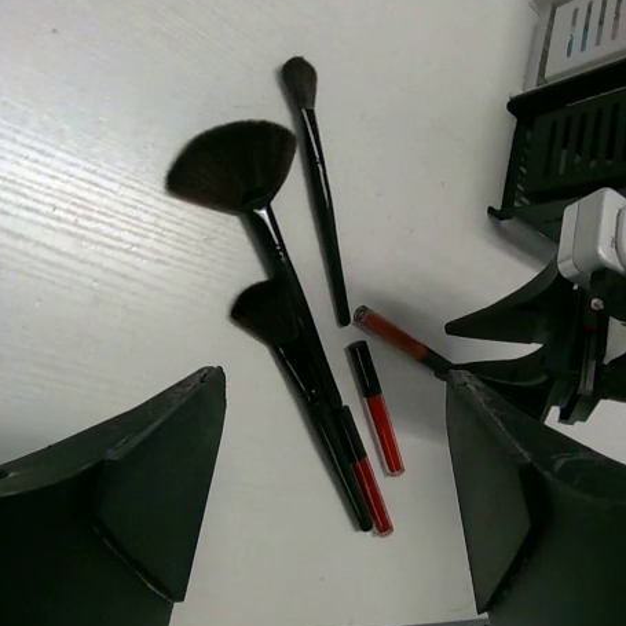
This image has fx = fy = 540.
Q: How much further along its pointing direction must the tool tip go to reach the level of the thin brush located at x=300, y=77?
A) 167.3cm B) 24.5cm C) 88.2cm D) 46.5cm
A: B
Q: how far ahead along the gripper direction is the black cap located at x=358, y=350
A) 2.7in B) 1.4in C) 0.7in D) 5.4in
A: D
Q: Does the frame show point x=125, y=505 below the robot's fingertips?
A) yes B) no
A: A
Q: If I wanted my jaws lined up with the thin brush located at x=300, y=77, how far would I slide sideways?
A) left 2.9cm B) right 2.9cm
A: A
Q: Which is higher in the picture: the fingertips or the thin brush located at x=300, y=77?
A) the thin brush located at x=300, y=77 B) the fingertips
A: A
